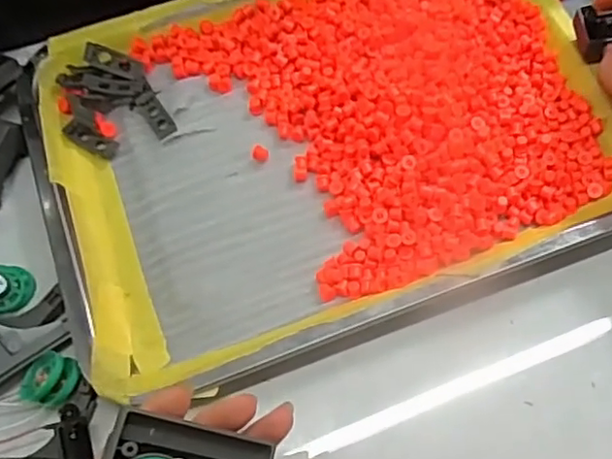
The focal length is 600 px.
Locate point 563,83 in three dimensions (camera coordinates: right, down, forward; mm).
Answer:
(169, -94, 389)

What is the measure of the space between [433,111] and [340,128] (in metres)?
0.059

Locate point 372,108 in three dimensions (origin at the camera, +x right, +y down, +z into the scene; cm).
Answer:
(4.3, -7.3, 38.2)

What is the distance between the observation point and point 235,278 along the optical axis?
36.7cm

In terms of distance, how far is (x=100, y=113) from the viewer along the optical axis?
1.411 feet

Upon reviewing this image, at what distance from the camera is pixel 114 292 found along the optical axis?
36.6 cm

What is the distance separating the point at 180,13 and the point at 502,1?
0.721 ft

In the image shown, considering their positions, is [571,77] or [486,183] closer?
[486,183]

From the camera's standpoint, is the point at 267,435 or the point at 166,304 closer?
the point at 267,435

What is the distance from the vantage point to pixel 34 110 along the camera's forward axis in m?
0.425

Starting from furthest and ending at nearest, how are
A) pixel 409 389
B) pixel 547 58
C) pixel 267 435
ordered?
1. pixel 547 58
2. pixel 409 389
3. pixel 267 435

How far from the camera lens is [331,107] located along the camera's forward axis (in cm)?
39.7

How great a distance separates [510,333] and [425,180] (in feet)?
0.342

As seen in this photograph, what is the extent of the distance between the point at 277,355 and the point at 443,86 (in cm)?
19.4

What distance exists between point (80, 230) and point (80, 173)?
0.044 metres

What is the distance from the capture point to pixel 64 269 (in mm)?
363

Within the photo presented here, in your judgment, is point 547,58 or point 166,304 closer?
point 166,304

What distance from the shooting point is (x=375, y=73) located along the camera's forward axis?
395 millimetres

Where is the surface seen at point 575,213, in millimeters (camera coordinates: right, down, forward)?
(162, -10, 345)

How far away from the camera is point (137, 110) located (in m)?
0.425

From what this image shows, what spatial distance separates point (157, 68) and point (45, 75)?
69mm

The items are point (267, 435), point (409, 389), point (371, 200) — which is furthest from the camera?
point (371, 200)

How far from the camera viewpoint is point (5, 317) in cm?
37.2
